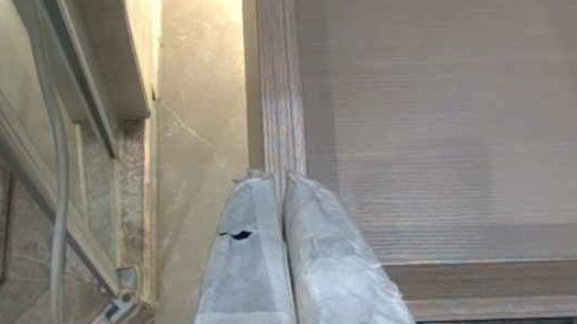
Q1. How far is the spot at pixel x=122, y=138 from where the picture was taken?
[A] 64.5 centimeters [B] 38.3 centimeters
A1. A

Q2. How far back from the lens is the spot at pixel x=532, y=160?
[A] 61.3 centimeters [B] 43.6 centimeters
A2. B

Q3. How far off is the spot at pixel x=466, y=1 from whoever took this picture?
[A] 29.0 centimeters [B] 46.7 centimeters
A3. B

